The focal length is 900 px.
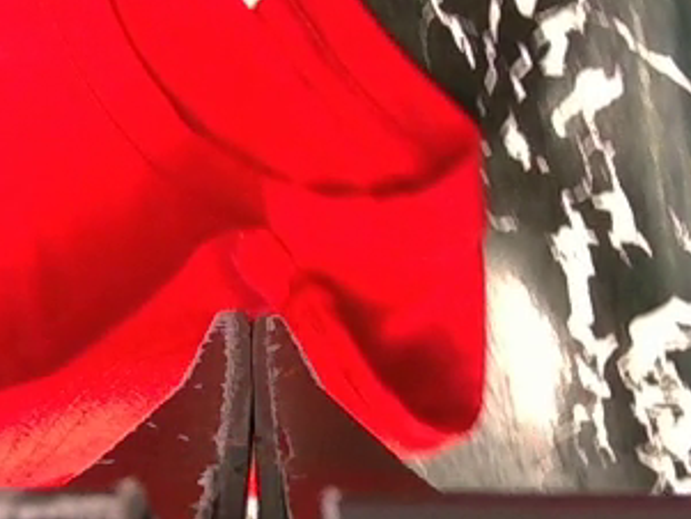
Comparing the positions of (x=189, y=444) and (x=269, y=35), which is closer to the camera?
(x=189, y=444)

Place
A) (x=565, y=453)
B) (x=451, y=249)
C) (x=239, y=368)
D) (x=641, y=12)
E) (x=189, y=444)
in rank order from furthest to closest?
1. (x=565, y=453)
2. (x=451, y=249)
3. (x=641, y=12)
4. (x=239, y=368)
5. (x=189, y=444)

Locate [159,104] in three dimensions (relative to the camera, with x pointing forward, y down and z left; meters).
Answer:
(0.285, -0.050, 0.060)

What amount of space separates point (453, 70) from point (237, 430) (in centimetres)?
19.4

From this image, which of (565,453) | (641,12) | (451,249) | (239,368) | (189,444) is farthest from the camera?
(565,453)

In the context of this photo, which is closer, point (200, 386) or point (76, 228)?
point (200, 386)

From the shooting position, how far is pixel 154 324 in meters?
0.302

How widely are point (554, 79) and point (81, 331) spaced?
0.599 ft

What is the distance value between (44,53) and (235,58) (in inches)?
2.55

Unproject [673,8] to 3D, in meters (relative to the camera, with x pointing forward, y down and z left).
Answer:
(0.258, -0.071, -0.092)

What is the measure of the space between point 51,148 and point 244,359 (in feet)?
0.653

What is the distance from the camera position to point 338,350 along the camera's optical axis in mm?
292

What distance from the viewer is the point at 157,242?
0.303m

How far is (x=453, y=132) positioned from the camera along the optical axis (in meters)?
0.274

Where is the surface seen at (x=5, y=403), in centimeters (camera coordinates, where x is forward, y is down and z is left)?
(30.9, 5.1, 12.0)

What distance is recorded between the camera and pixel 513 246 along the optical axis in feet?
0.942

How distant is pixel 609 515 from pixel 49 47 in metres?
0.282

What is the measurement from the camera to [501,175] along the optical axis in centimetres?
28.0

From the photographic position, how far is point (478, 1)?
0.264 m

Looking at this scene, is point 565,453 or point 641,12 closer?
point 641,12

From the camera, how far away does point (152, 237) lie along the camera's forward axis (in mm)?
303

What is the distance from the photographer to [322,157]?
0.283 meters
